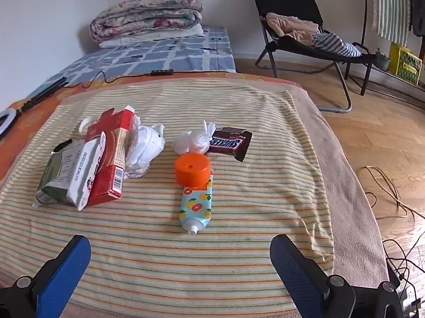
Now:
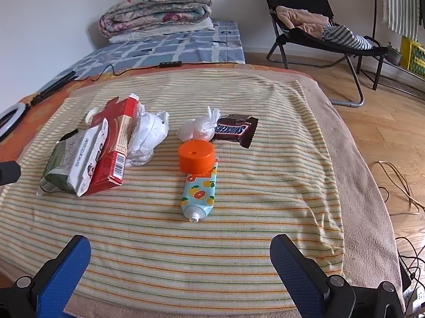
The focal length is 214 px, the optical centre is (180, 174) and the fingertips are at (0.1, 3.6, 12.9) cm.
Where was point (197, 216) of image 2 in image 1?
[195, 228]
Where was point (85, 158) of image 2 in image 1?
[84, 173]
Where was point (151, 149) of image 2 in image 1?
[148, 162]
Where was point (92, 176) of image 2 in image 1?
[91, 190]
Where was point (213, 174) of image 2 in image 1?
[208, 187]
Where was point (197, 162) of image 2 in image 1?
[194, 175]
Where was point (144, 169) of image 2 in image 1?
[141, 182]
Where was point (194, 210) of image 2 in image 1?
[193, 223]
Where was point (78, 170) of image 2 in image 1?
[78, 184]
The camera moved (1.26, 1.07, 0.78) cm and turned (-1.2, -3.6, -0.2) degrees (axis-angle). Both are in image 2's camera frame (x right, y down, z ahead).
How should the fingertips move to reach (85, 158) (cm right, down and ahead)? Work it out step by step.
Same point in image 1: (84, 173)
Lens distortion: small
Corrected for the turn = (84, 173) rotated by (1.2, 3.6, 0.2) degrees = (100, 168)
Disparity in x = 100 - 85 = 15 px
Pixels from centre = 100 - 180 = -80 px
Depth = (focal length * move right - pixels from centre * move ahead) / disparity = (214 * 1.26 - (-80) * 0.78) / 15 = (269.64 - (-62.4)) / 15 = 332.04 / 15 = 22.1 cm
Right of the camera ≈ -10.5 cm
Down from the camera ≈ -1.7 cm
From the fingertips = (right, down, depth) - fingertips = (-10.5, -1.7, 22.1) - (0.1, 3.6, 12.9) = (-10.6, -5.3, 9.2) cm
Would the fingertips close on that exact spot? no
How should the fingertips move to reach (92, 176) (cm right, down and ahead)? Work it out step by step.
Same point in image 1: (91, 190)
Lens distortion: small
Corrected for the turn = (91, 190) rotated by (1.2, 3.6, 0.2) degrees = (106, 185)
Disparity in x = 106 - 92 = 14 px
Pixels from centre = 106 - 180 = -74 px
Depth = (focal length * move right - pixels from centre * move ahead) / disparity = (214 * 1.26 - (-74) * 0.78) / 14 = (269.64 - (-57.72)) / 14 = 327.36 / 14 = 23.4 cm
Right of the camera ≈ -10.2 cm
Down from the camera ≈ 0.3 cm
From the fingertips = (right, down, depth) - fingertips = (-10.2, 0.3, 23.4) - (0.1, 3.6, 12.9) = (-10.3, -3.3, 10.5) cm
Would the fingertips close on that exact spot? no
